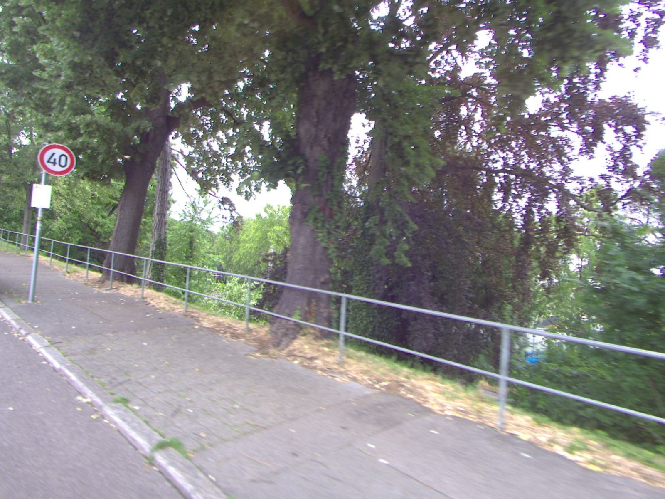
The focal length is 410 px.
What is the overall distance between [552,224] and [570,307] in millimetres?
25203

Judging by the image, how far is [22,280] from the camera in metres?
10.8

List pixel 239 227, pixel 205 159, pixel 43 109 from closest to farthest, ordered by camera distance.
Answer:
pixel 43 109
pixel 205 159
pixel 239 227

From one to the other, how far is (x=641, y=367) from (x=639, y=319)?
51 cm

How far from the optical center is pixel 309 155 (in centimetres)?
607

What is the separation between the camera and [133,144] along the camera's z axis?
461 inches

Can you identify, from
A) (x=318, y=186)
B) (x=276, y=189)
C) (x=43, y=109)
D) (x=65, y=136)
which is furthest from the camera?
(x=43, y=109)

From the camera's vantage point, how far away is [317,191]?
603cm

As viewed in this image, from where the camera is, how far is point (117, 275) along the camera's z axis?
11.5 meters

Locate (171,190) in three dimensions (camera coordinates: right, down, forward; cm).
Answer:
(-830, -290, 2120)

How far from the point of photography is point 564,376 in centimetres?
835

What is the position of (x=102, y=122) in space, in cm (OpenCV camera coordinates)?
(-574, -305, 1033)

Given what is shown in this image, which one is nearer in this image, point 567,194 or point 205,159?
point 567,194

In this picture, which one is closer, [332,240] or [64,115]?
[332,240]

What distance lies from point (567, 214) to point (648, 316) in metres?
4.59

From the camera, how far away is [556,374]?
7.16 meters

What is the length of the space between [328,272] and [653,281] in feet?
13.1

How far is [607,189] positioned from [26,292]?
13.1 m

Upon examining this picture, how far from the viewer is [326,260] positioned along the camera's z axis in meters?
6.09

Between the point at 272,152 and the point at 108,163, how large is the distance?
7.89 meters

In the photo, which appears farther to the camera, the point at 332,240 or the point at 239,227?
the point at 239,227

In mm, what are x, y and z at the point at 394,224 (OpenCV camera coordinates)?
(1314, -513, 8763)

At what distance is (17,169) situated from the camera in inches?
718
